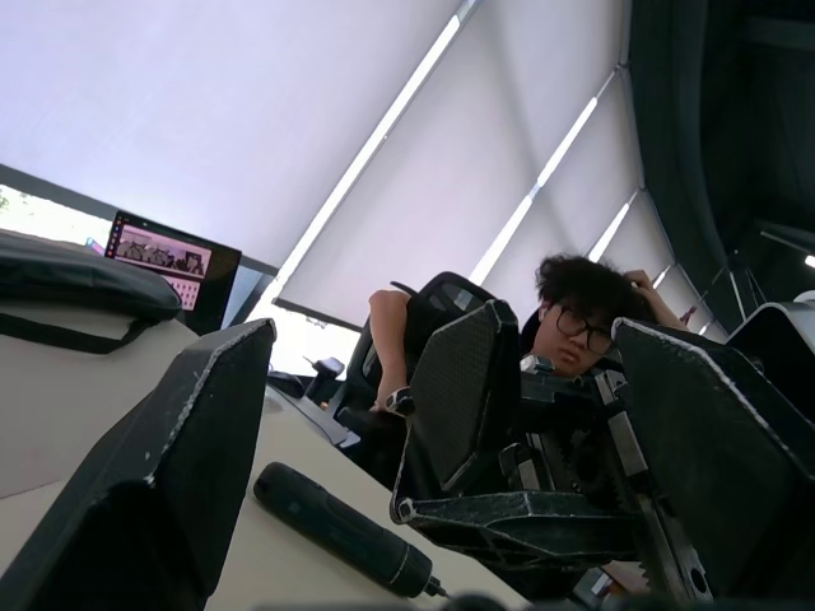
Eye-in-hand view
the electric screwdriver real-world length: 0.20 m
